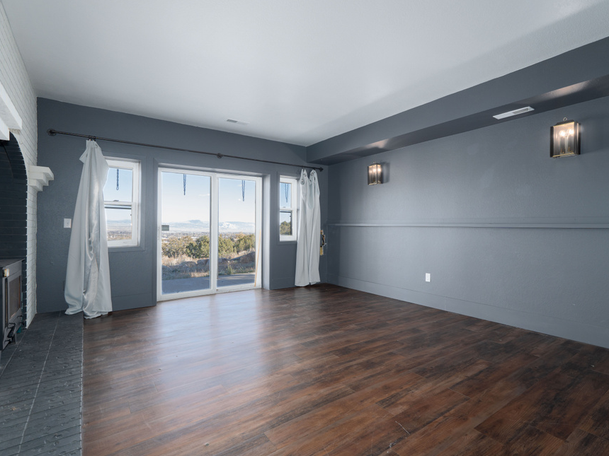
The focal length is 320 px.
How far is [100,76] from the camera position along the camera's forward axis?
11.0ft

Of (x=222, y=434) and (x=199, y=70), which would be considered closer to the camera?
(x=222, y=434)

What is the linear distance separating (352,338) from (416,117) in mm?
2864

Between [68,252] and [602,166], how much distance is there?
599 cm

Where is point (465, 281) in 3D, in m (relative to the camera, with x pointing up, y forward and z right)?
(-0.72, 4.26, 2.14)

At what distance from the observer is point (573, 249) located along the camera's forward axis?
334 cm

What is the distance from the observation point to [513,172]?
381 cm

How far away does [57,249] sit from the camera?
3969 mm

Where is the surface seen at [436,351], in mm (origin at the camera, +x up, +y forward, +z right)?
(-1157, 3006, 1239)

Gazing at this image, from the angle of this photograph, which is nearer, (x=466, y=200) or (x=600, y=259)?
(x=600, y=259)

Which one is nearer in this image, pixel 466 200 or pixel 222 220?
pixel 466 200

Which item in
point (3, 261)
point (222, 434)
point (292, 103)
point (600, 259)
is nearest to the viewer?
point (222, 434)

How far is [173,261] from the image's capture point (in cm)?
502

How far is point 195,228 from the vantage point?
520cm

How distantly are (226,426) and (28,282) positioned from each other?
117 inches

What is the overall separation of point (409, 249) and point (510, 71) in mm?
2620

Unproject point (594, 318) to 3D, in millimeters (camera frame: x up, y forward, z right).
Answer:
(-895, 3173, 2859)

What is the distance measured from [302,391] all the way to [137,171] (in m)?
3.91

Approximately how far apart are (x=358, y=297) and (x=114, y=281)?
3605mm

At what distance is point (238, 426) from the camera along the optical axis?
185cm

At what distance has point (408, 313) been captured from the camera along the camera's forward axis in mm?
4308

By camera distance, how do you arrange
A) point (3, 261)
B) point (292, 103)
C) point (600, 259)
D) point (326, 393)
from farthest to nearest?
point (292, 103) > point (600, 259) > point (3, 261) > point (326, 393)

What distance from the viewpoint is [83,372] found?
8.18 ft
